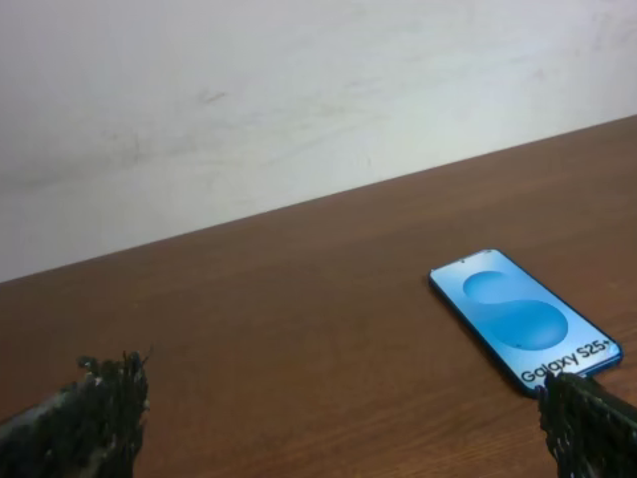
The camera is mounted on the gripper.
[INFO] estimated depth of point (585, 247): 39.0cm
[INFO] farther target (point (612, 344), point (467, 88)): point (467, 88)
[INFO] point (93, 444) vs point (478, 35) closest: point (93, 444)
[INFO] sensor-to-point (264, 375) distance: 35.5cm
